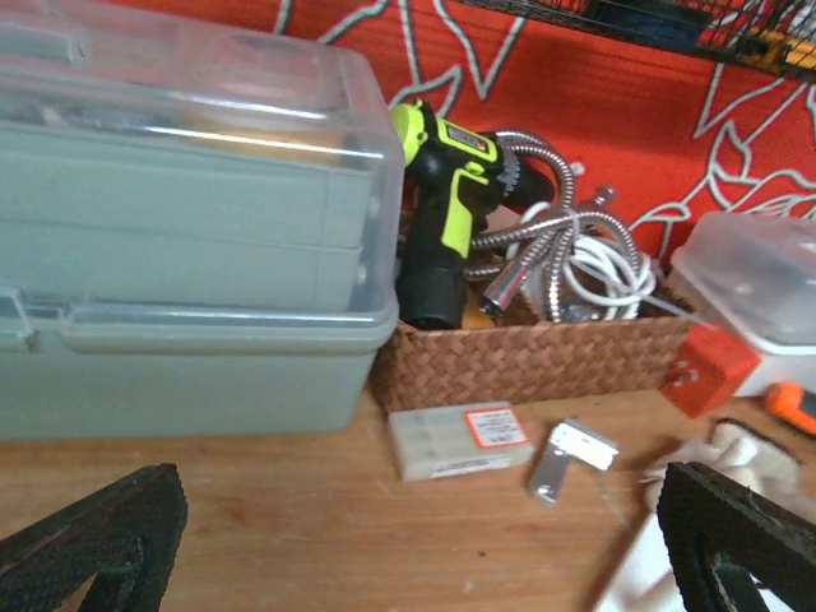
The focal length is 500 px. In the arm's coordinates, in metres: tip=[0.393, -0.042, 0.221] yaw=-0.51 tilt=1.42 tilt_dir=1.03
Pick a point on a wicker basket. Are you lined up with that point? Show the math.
Wicker basket: at (525, 360)
Where the gripper would land if lowered vertically: below the image
Offset right in the image: about 0.104 m
Offset up in the image: about 0.224 m
Image right, in the arm's axes = (cos(yaw), sin(yaw)) = (cos(-0.51), sin(-0.51)) = (0.873, -0.488)
Image up, in the arm's axes = (-sin(yaw), cos(yaw)) = (0.488, 0.873)
Move = offset right * image right + offset up * image up = 0.104 * (0.873, -0.488) + 0.224 * (0.488, 0.873) = (0.200, 0.145) m
Target = tip + move = (0.393, -0.042) + (0.200, 0.145) = (0.593, 0.103) m
Distance to move = sqrt(0.200^2 + 0.145^2) = 0.247 m
Lined up (within 0.02 m)? 0.247 >= 0.02, so no
